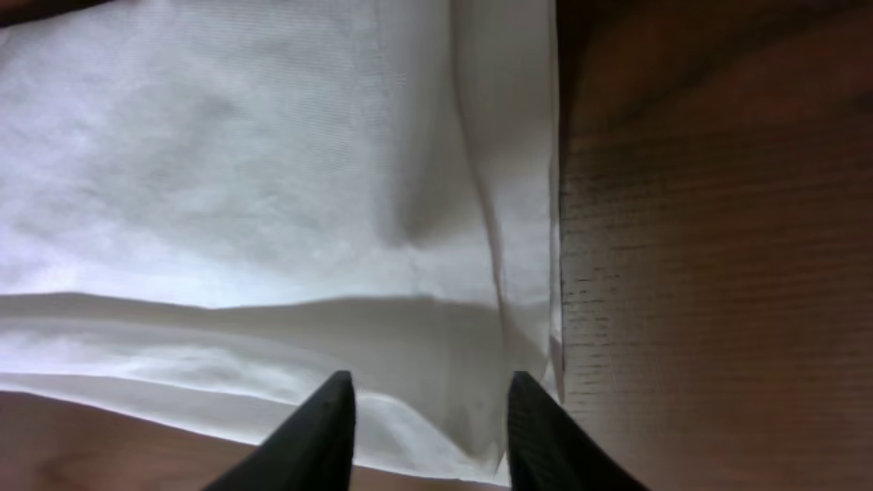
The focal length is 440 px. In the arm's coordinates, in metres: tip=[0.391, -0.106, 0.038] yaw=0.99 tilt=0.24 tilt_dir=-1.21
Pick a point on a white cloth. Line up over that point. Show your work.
White cloth: at (277, 156)
Going straight down, the gripper lands at: (457, 259)
Gap right in the image ≈ -0.053 m
Gap up in the image ≈ 0.030 m
Image right, in the arm's axes = (cos(yaw), sin(yaw)) = (cos(0.99), sin(0.99)) = (0.549, 0.836)
Image up, in the arm's axes = (-sin(yaw), cos(yaw)) = (-0.836, 0.549)
Move = gap right × image right + gap up × image up = -0.053 × (0.549, 0.836) + 0.030 × (-0.836, 0.549) = (-0.054, -0.028) m
New position = tip + move = (0.391, -0.106) + (-0.054, -0.028) = (0.337, -0.134) m
Distance to move = √((-0.054)² + (-0.028)²) = 0.061 m
Lined up to begin with (within 0.02 m)? 0.061 ≥ 0.02, so no
